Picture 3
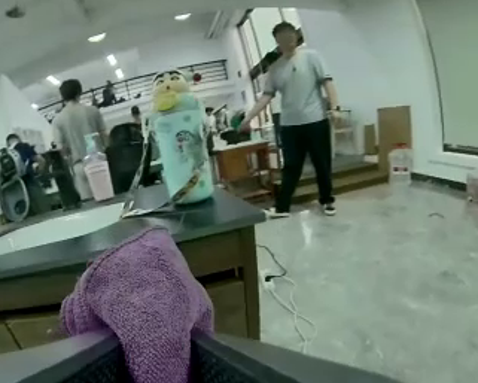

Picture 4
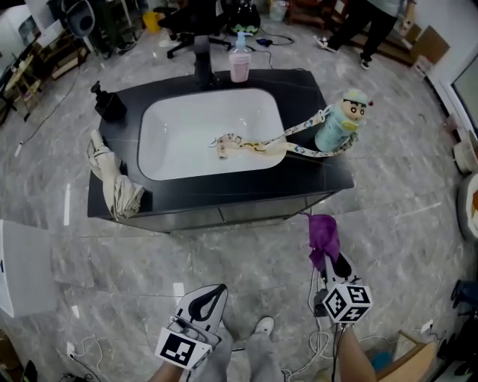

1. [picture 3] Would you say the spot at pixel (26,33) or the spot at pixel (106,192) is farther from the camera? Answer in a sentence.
Comparing how far the spot at pixel (26,33) and the spot at pixel (106,192) are from the camera, the farther is the spot at pixel (26,33).
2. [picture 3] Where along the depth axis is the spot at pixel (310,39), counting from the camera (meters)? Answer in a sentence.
The z-distance from the camera to the spot at pixel (310,39) is 4.10m.
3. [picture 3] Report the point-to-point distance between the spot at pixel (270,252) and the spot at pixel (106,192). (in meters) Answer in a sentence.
The direct distance between the spot at pixel (270,252) and the spot at pixel (106,192) works out to 1.39m.
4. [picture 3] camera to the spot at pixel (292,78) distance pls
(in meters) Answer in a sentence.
Seen from the camera, the spot at pixel (292,78) lies at a depth of 2.06m.
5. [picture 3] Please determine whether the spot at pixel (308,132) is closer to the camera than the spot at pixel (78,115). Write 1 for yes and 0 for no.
0
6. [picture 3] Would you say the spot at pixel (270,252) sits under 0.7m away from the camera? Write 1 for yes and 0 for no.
0
